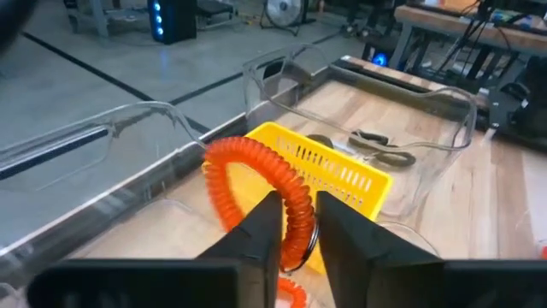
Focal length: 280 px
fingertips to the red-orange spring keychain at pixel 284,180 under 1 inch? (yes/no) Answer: Yes.
